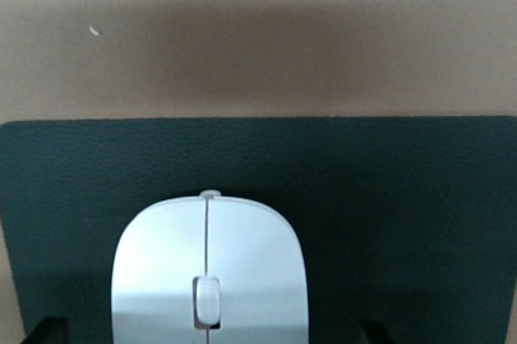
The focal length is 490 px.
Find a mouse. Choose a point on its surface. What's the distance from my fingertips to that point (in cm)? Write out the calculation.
Where the fingertips would meet: pixel (214, 331), depth ~ 16.4 cm
Mouse: pixel (211, 286), depth ~ 14.0 cm
Forward = object depth - fingertip depth = 14.0 - 16.4 = -2.4 cm
Right of the fingertips ~ 0.1 cm
Down from the fingertips ~ -2.2 cm
Distance = sqrt(forward**2 + right**2 + down**2) = sqrt((-2.4)**2 + 0.1**2 + (-2.2)**2) = 3.3 cm
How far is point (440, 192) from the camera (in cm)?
14.5
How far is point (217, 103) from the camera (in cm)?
14.1
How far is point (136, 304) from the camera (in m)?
0.142
